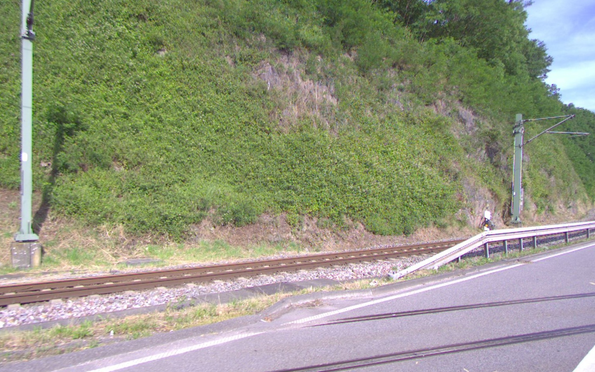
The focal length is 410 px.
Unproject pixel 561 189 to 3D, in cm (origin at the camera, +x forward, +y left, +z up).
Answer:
(4811, -2943, -48)

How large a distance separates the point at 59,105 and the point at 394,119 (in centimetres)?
1942

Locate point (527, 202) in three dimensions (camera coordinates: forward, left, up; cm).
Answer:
(3278, -1764, -126)

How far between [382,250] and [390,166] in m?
8.63

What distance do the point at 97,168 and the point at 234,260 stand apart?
601 cm

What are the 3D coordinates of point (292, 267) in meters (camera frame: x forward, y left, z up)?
(10.11, 0.14, -1.96)

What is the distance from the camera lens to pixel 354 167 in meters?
20.4

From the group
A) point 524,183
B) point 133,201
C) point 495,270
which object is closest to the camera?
point 495,270

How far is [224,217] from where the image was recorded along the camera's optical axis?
1394 centimetres

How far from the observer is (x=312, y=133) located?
68.7 ft

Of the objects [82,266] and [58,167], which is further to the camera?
[58,167]

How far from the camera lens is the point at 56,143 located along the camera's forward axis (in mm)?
13609

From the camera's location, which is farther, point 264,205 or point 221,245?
point 264,205

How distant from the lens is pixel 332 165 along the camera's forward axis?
19.7 metres

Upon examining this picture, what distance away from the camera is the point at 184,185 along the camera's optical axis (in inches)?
589

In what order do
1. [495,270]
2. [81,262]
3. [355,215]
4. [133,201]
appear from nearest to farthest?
[495,270] → [81,262] → [133,201] → [355,215]

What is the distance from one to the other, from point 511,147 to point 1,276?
3430 cm

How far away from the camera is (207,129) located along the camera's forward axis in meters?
18.5

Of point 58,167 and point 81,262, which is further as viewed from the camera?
point 58,167

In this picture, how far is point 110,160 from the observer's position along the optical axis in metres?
14.2

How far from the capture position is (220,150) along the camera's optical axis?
17.8 meters

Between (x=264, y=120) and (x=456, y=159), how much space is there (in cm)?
1455

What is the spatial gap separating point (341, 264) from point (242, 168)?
26.3ft
